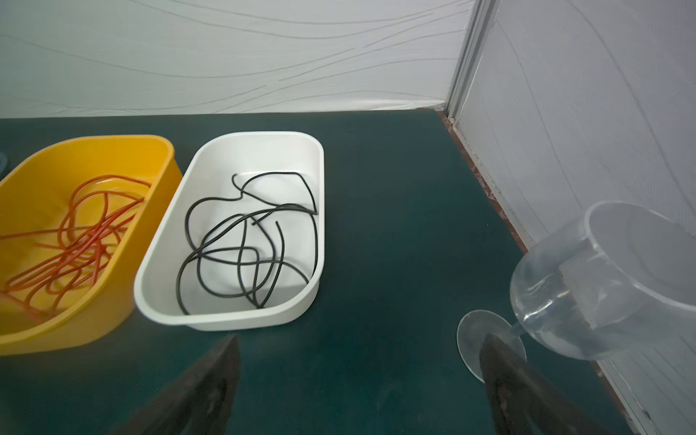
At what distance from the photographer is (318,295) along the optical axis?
10.83 inches

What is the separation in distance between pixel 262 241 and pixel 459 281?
0.811 feet

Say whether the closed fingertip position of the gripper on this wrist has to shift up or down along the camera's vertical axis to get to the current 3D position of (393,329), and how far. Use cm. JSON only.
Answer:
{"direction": "down", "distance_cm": 6.8}

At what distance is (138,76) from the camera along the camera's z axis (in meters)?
0.444

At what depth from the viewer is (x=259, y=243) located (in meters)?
0.308

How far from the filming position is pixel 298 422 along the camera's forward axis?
20.8 cm

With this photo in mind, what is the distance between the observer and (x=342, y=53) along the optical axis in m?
0.467

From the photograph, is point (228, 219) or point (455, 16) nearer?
point (228, 219)

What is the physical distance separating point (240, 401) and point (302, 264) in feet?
0.425

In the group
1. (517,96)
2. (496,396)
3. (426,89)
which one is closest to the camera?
(496,396)

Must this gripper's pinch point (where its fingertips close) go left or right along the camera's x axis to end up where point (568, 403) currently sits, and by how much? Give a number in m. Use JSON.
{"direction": "right", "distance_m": 0.056}

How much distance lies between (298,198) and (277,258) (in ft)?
0.302

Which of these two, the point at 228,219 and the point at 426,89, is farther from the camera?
the point at 426,89

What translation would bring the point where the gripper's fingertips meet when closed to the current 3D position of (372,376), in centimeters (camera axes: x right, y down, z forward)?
(1.3, 9.8, 13.7)

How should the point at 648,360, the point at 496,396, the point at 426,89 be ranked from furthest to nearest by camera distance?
the point at 426,89 > the point at 648,360 > the point at 496,396

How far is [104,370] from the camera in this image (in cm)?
22.4

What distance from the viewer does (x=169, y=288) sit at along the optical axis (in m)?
0.232

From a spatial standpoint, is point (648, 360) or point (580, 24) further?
point (580, 24)

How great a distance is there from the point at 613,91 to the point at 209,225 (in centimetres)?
49.1

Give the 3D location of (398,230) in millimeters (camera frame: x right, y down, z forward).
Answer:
(54, 27, 336)

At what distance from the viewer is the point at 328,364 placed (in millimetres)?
235

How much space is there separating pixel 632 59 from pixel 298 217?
400 mm

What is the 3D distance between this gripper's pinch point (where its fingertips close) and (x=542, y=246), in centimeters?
13.9

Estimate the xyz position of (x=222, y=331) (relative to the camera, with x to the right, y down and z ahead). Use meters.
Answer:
(-0.140, 0.117, 0.247)

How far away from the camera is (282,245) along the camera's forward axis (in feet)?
0.938

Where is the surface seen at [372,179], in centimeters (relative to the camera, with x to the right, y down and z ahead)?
(2.0, -4.4, 39.4)

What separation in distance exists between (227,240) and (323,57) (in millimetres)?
362
